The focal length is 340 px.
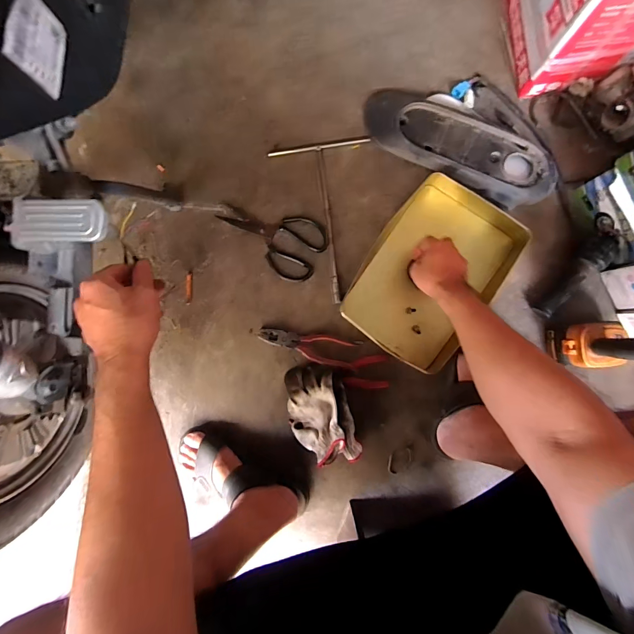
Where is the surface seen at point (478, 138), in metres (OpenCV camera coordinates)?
(0.290, -0.321, 0.617)

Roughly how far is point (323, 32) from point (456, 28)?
25.9 centimetres

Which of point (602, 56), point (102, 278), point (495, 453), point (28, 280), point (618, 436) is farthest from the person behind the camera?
point (602, 56)

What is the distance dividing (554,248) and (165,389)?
0.777m

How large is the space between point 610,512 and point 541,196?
0.569 m

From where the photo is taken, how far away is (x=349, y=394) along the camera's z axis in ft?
2.110

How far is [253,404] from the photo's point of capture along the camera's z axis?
667mm

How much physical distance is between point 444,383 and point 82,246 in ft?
1.952

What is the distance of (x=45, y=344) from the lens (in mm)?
480

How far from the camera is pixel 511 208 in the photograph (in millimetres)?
630

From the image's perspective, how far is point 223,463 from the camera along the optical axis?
1.980 ft

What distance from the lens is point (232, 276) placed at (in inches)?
26.22

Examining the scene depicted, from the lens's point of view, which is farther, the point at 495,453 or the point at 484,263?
the point at 484,263

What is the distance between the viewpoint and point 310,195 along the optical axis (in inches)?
25.91

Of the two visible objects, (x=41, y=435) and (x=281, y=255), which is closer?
(x=41, y=435)

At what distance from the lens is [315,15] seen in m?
0.667

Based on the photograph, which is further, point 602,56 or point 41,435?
point 602,56

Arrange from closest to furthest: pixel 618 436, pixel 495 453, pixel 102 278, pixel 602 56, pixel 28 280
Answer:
1. pixel 618 436
2. pixel 102 278
3. pixel 28 280
4. pixel 495 453
5. pixel 602 56

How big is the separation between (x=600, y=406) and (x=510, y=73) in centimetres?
64.5

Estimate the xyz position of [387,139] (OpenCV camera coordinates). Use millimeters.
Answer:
(132, -331, 639)

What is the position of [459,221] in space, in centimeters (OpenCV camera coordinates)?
(26.6, -17.8, 63.8)

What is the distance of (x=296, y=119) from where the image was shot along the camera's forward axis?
670 mm

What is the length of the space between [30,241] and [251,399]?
0.426m
